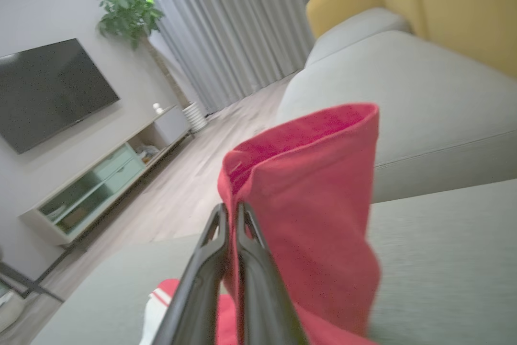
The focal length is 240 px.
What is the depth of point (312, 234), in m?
0.14
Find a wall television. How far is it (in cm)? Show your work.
Location: (33, 90)
Edge pixels: (13, 53), (57, 134)
Apparent span = sqrt((57 - 13)^2 + (134 - 53)^2) = 92 px
Actual span: about 72.9 cm
Depth = focal length * actual span / apparent span = 240 * 72.9 / 92 = 190.2 cm
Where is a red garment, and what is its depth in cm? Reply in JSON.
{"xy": [306, 201], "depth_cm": 13.4}
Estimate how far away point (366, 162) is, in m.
0.14
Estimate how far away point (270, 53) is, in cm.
314.4
